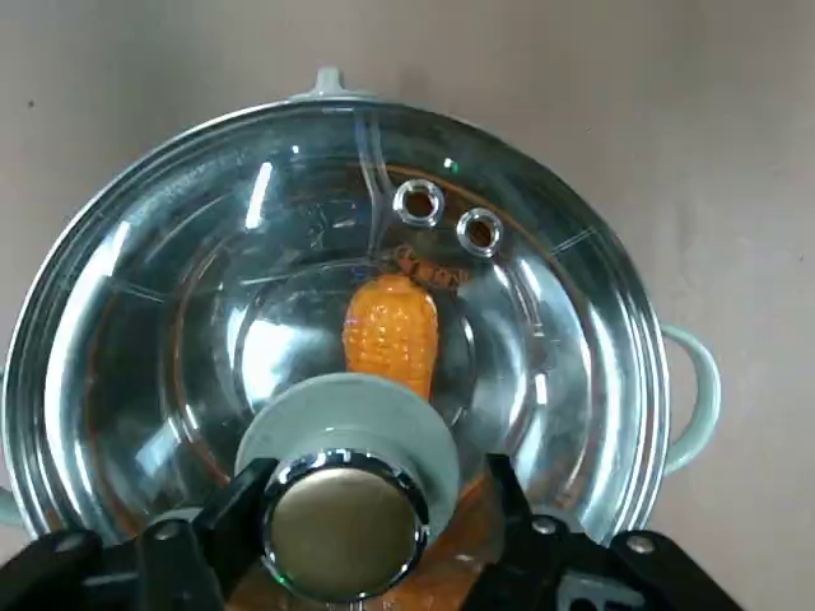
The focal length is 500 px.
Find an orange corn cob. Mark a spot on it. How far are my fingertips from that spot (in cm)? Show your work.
Where the fingertips would meet: at (383, 472), depth ~ 15.6 cm
Orange corn cob: at (391, 334), depth ~ 23.5 cm
Ahead = object depth - fingertip depth = 23.5 - 15.6 = 7.9 cm
Right of the fingertips ~ 0.0 cm
Down from the fingertips ~ -4.0 cm
Total distance = sqrt(ahead**2 + right**2 + down**2) = sqrt(7.9**2 + 0.0**2 + (-4.0)**2) = 8.9 cm
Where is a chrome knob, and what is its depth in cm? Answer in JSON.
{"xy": [345, 527], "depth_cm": 12.3}
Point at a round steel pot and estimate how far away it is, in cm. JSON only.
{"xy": [637, 369], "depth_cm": 20.3}
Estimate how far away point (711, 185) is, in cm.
31.3
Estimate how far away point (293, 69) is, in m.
0.283
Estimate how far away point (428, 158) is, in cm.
20.2
